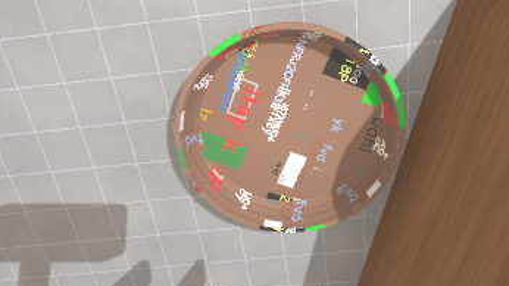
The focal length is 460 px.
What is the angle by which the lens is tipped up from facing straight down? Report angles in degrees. 27°
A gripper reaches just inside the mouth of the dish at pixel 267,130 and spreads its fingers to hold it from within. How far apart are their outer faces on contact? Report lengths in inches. 4.5 inches
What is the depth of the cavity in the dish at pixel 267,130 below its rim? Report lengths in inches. 0.7 inches
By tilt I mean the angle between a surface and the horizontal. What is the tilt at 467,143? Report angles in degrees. 90°
